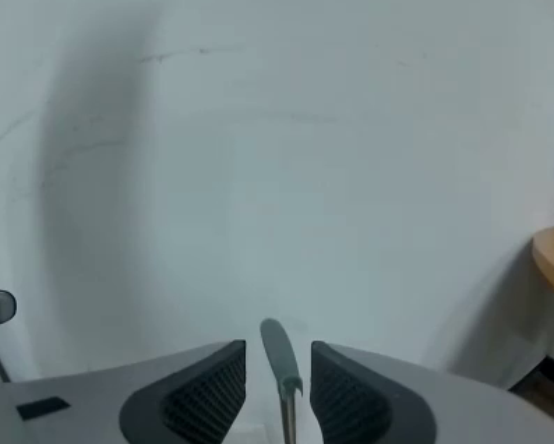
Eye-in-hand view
**In this picture, how far from the camera is the point at [330, 222]?**
approximately 27.7 cm

**From where the camera is, is the point at [466, 136] the more distant one compared to the point at [175, 60]? Write 1 for yes and 0 for no.**
1

**Please tell me the depth of the point at [316, 144] as seen from the camera.**
approximately 26.3 cm

**Can you tell how far the point at [413, 253] is from the camera?**
approximately 29.1 cm

**How far off is the point at [392, 66] from whoever took this picture?**
approximately 25.3 cm

**Estimate, in the real 3D scene, the distance from the point at [316, 144] to the point at [466, 136].**
approximately 27.3 cm

